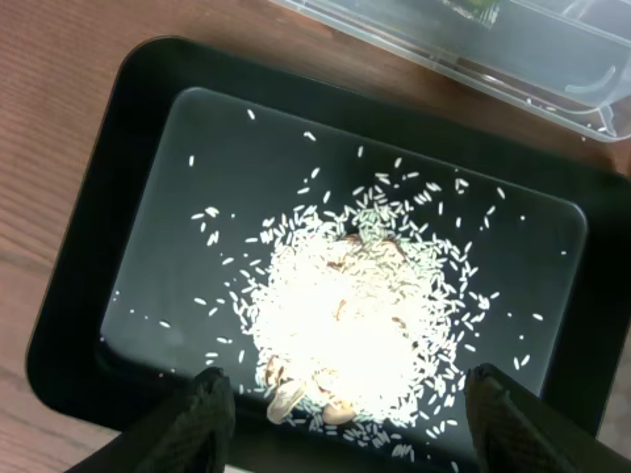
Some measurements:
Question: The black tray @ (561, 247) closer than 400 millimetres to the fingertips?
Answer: yes

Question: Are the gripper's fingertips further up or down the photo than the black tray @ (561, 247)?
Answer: down

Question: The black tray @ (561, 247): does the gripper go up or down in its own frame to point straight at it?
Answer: down

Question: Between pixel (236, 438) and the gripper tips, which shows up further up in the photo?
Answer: the gripper tips

